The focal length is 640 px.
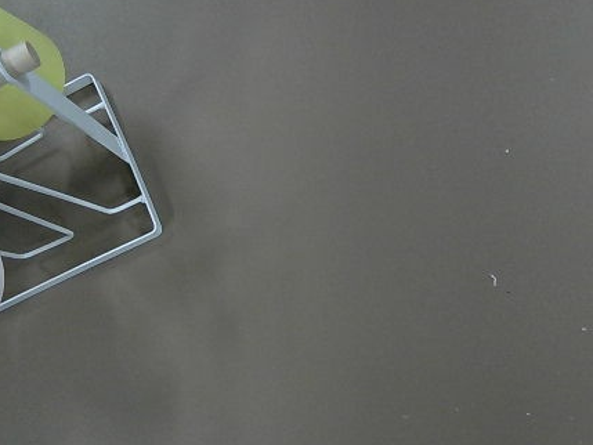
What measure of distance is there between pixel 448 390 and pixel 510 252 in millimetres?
98

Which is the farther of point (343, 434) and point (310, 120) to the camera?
point (310, 120)

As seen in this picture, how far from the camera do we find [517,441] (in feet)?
1.366

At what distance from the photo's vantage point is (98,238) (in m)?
0.455

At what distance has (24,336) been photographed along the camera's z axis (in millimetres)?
450

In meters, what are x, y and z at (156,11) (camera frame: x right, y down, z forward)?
(-0.106, -0.160, 0.478)

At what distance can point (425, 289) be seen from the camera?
43.4cm

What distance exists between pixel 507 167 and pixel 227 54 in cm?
21.1

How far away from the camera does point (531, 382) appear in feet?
1.380

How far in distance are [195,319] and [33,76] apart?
0.650 feet

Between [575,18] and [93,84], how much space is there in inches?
13.52

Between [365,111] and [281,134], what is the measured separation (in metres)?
0.061

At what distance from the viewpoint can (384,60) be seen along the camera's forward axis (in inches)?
18.02

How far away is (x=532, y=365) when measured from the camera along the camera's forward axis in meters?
0.422

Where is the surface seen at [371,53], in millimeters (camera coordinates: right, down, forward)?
(53, -120, 459)

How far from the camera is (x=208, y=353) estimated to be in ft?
1.440

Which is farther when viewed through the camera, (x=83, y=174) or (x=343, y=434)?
(x=83, y=174)

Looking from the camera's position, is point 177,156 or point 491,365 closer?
point 491,365

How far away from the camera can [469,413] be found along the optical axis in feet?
1.380

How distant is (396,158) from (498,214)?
76 millimetres

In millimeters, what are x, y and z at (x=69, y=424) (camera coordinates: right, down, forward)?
(-157, 141, 439)
